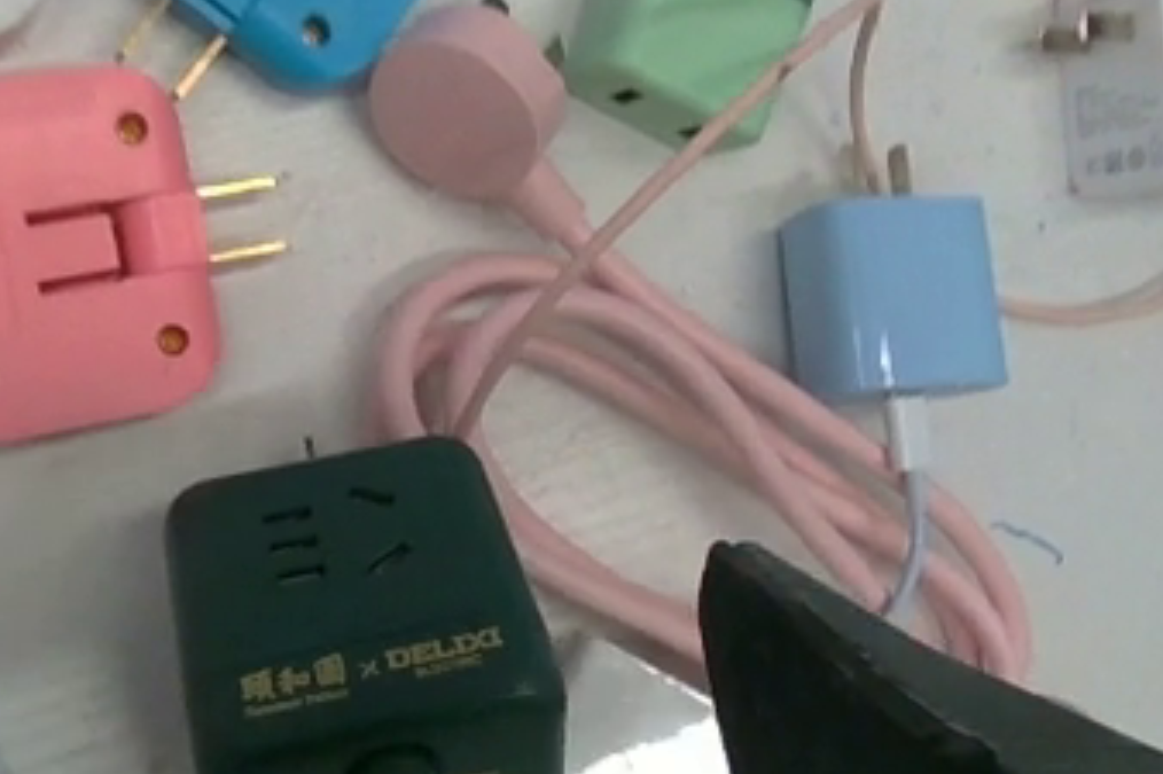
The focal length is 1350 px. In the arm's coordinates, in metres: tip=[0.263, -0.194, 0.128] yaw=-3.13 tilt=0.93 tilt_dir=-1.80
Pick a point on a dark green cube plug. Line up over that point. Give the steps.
Dark green cube plug: pixel (366, 655)
Going straight down, the gripper lands at: (197, 519)
Error right in the image ≈ 0.021 m
Error up in the image ≈ -0.018 m
Image right, in the arm's axes = (cos(yaw), sin(yaw)) = (cos(-3.13), sin(-3.13)) = (-1.000, -0.012)
Image up, in the arm's axes = (-sin(yaw), cos(yaw)) = (0.012, -1.000)
Move = error right × image right + error up × image up = 0.021 × (-1.000, -0.012) + (-0.018) × (0.012, -1.000) = (-0.021, 0.018) m
Goal = tip + move = (0.263, -0.194) + (-0.021, 0.018) = (0.242, -0.176) m
Length of the move = √((-0.021)² + 0.018²) = 0.028 m
Already lined up (within 0.02 m)? 0.028 ≥ 0.02, so no
